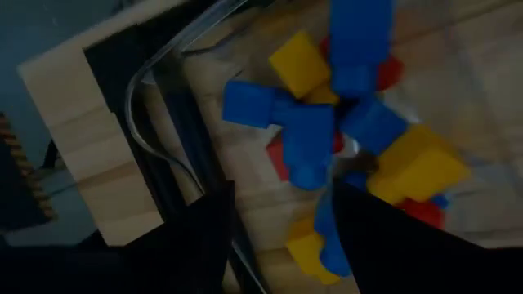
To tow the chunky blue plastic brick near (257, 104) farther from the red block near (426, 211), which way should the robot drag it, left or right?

left

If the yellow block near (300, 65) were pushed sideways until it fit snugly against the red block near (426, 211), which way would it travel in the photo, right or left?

right

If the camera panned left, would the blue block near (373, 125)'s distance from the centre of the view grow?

yes

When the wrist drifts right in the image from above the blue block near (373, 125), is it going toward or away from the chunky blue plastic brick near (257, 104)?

away from

